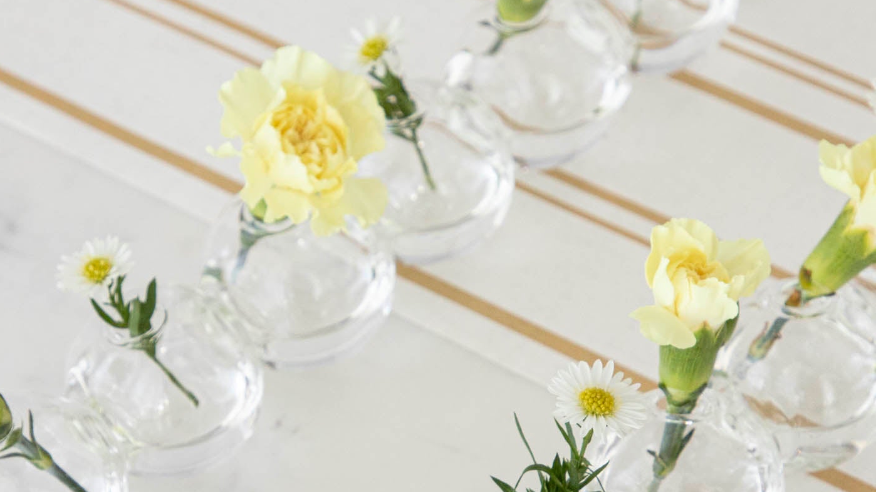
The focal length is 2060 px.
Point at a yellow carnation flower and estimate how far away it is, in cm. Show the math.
Pixel: (303, 140)
Edge pixels: (265, 62), (343, 225)
Size in the image = sqrt((343 - 265)^2 + (225 - 62)^2) = 181 px
True size ≈ 5.5 cm
Distance = focal length * true size / size in the image = 2060 * 5.5 / 181 = 62.6 cm
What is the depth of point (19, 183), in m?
0.798
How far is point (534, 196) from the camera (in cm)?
78.6
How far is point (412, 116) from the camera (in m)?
0.712
